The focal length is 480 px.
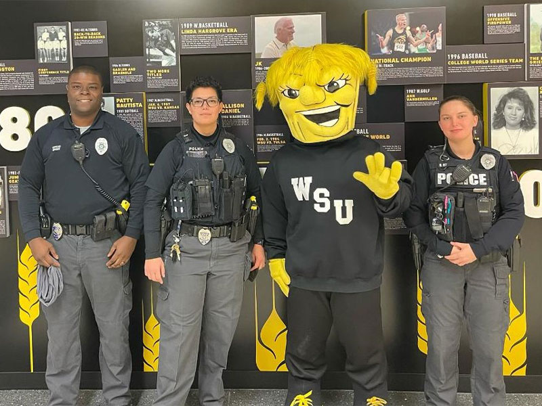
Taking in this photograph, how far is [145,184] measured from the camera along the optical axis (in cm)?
239

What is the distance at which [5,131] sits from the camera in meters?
2.82

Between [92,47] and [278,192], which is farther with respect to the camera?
[92,47]

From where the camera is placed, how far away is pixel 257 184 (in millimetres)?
2531

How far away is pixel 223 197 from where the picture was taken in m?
2.33

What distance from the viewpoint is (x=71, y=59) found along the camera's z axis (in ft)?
9.14

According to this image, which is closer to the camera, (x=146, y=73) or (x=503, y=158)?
(x=503, y=158)

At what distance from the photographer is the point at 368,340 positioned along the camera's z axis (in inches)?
86.4

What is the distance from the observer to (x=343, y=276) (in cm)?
218

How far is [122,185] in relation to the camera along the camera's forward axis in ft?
8.14

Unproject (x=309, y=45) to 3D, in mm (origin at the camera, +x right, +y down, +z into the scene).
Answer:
(221, -894, 2697)

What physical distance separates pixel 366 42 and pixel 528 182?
1.20m

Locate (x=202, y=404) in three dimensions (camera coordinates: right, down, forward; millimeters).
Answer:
(-362, 1072, 2527)

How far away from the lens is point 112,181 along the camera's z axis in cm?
245

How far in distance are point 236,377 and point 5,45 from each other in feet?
7.88

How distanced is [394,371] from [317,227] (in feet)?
4.00

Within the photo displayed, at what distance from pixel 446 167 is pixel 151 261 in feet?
4.97

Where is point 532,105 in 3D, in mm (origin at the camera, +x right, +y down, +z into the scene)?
(1463, -543, 2656)

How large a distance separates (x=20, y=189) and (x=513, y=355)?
2.89 metres

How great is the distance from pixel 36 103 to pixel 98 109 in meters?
0.56

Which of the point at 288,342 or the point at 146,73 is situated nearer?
the point at 288,342
